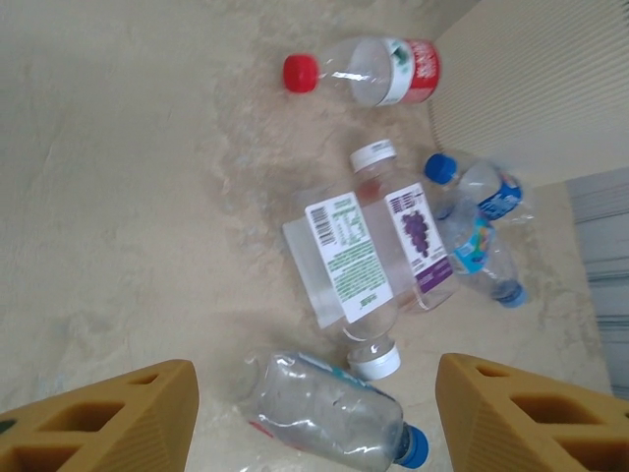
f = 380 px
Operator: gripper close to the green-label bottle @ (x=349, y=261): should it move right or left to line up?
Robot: right
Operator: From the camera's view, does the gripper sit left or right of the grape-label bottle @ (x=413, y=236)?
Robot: left
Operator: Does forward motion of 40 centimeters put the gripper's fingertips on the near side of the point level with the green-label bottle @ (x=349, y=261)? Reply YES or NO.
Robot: NO
